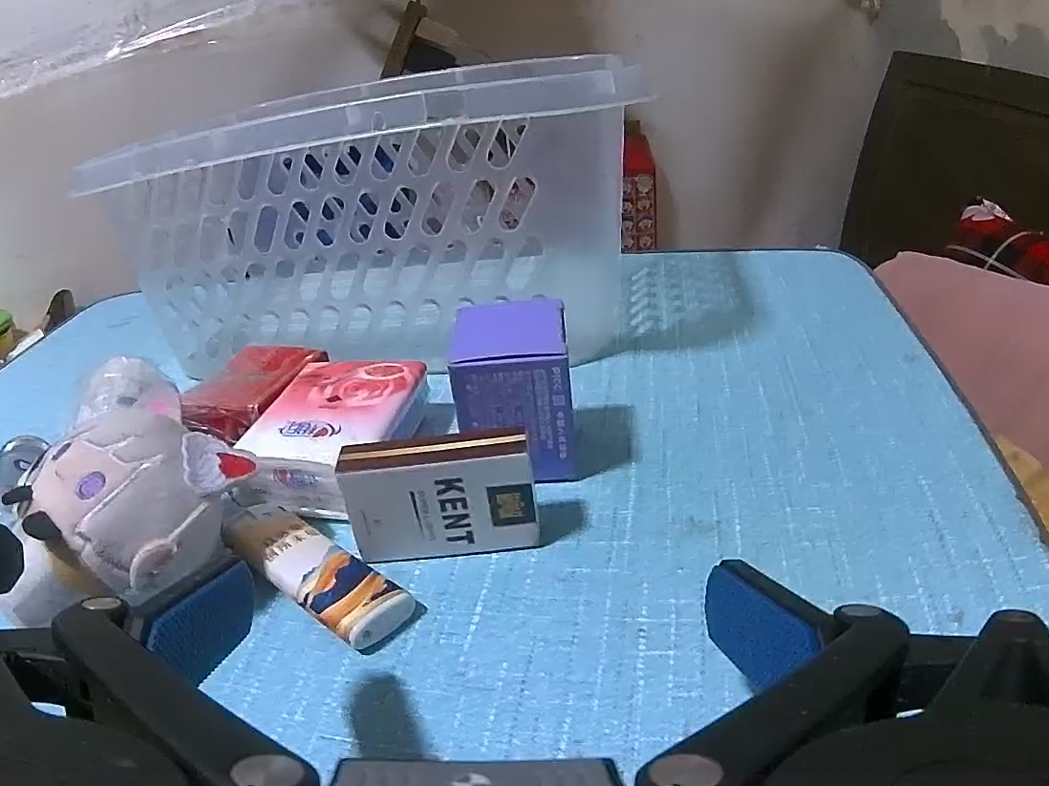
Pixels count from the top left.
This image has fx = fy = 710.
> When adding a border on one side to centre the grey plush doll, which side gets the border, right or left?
left
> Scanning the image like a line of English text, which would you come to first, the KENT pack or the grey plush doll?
the grey plush doll
